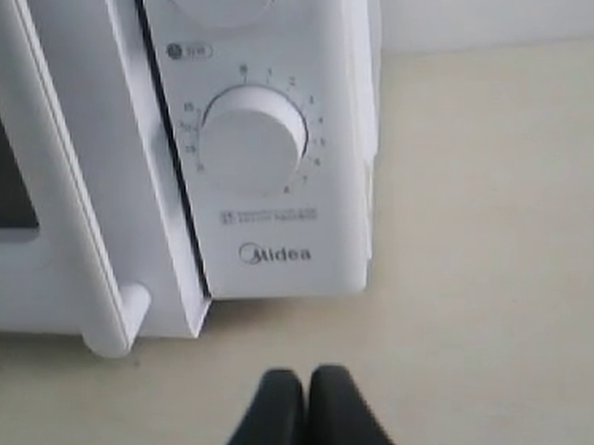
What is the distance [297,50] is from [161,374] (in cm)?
17.6

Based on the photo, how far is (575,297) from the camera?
1.302 ft

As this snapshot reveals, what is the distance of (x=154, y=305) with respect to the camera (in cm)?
37.9

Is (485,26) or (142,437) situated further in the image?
(485,26)

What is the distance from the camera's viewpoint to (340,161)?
34.7cm

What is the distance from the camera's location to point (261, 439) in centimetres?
9.3

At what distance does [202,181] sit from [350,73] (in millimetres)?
85

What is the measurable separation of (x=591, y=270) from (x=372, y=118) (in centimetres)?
14.2

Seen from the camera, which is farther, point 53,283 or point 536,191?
point 536,191

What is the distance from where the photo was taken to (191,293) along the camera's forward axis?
0.387 metres

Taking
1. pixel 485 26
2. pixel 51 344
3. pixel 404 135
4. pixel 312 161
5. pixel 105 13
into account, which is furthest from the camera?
pixel 485 26

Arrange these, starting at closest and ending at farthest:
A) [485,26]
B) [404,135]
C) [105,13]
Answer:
[105,13], [404,135], [485,26]

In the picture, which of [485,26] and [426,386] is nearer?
[426,386]

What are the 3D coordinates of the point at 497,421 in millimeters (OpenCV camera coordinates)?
(87, 86, 340)

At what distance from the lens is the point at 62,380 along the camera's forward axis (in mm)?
395

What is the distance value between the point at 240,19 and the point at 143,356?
0.187 metres

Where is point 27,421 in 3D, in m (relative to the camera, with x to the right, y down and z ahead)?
(-0.127, 0.094, 0.376)

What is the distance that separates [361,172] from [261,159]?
0.056 meters

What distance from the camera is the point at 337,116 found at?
0.335 m

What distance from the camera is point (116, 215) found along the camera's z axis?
34.8 cm

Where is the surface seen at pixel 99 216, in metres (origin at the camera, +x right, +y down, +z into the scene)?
(-0.087, -0.002, 0.348)

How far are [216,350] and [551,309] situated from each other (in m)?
0.170

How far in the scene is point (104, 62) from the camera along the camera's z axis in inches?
11.97
